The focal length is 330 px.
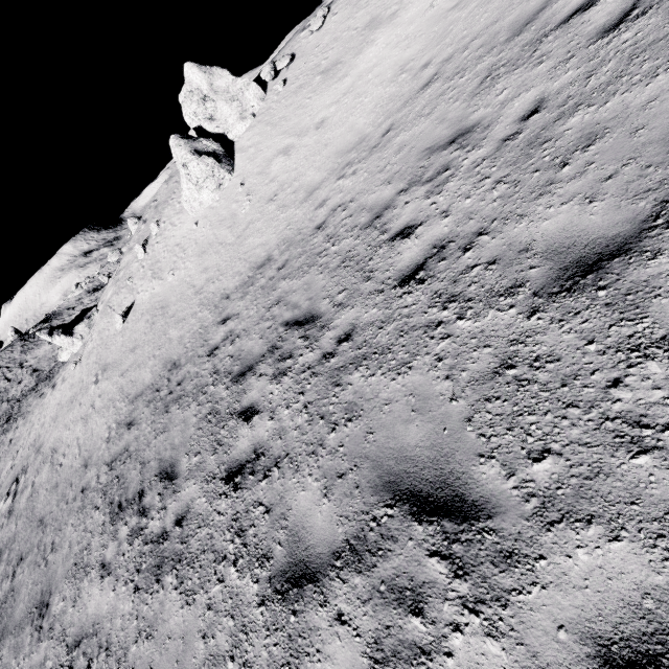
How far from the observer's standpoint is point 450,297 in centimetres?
413

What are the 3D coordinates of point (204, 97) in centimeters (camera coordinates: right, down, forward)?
(-591, -1074, 1518)

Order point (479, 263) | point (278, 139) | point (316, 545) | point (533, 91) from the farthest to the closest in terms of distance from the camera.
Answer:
point (278, 139)
point (533, 91)
point (479, 263)
point (316, 545)

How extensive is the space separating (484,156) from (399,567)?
5421 millimetres

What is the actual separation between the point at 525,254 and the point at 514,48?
483 centimetres

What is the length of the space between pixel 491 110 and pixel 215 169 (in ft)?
37.9

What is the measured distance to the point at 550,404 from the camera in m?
2.70

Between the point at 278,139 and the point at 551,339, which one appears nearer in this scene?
the point at 551,339

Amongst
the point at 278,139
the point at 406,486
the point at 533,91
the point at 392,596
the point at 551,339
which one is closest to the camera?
the point at 392,596

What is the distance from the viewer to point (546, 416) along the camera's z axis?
8.76ft

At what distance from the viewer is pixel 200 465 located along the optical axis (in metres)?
6.11

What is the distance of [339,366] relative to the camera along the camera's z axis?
16.3 feet

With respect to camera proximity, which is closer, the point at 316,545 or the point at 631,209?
the point at 631,209

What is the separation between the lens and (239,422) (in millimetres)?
6008

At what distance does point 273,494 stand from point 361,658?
2.08 m

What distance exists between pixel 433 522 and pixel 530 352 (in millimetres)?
1718

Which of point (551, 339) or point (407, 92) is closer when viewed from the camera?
point (551, 339)

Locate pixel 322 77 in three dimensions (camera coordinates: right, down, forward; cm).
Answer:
(-44, -947, 1234)

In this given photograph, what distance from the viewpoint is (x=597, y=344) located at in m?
2.67

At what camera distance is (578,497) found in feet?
7.41

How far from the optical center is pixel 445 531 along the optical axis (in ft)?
8.91

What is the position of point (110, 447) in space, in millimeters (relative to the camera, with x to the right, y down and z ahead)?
(-6504, 3290, 9703)

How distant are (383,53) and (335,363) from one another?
417 inches
